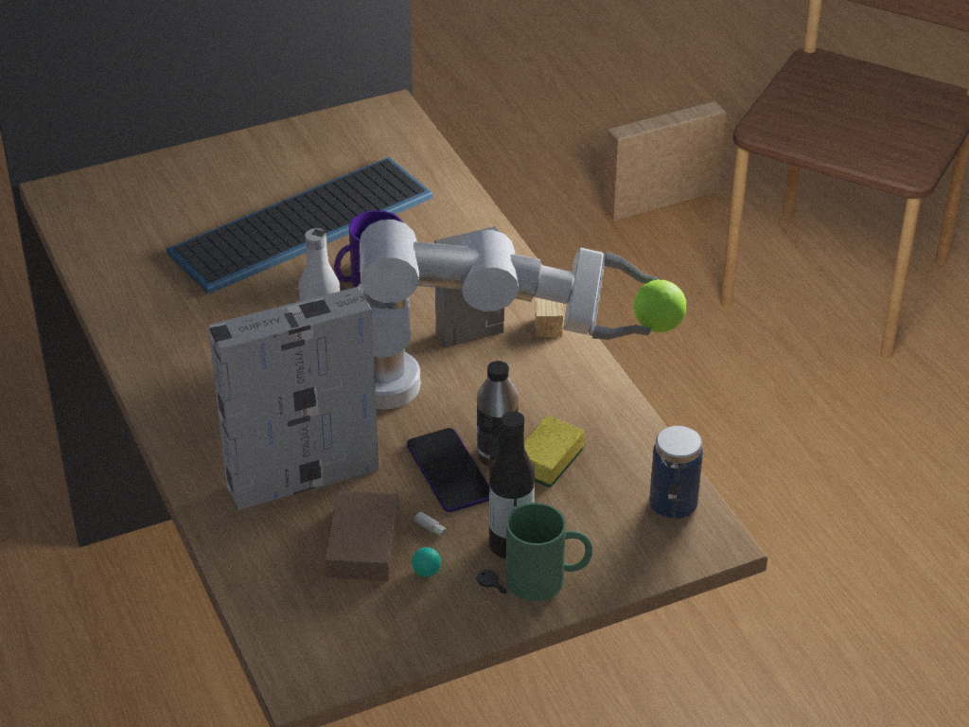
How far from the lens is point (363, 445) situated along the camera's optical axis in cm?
278.6

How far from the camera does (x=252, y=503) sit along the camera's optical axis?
2770 mm

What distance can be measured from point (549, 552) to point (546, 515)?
0.068 m

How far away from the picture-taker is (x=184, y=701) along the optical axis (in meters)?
3.629

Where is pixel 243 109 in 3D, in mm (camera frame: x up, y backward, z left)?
(441, -3451, 418)

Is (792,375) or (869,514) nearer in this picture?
(869,514)

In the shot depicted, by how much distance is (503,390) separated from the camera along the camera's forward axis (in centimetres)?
275.5

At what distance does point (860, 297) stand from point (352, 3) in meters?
1.618

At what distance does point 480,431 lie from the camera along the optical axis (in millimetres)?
2806

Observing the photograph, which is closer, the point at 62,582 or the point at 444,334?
the point at 444,334

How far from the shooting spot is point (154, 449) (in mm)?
2861

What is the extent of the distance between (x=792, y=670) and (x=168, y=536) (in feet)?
4.089

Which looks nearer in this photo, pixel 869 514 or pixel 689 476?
pixel 689 476

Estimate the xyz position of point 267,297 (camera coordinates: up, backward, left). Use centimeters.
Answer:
(10.3, -312.3, 34.1)

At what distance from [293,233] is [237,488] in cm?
61.5

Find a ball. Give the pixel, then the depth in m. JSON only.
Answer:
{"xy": [426, 561], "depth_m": 2.648}

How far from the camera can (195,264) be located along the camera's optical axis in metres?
3.159

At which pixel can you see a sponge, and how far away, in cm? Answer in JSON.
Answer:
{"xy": [553, 449], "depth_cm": 280.9}

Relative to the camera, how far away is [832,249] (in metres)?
4.656
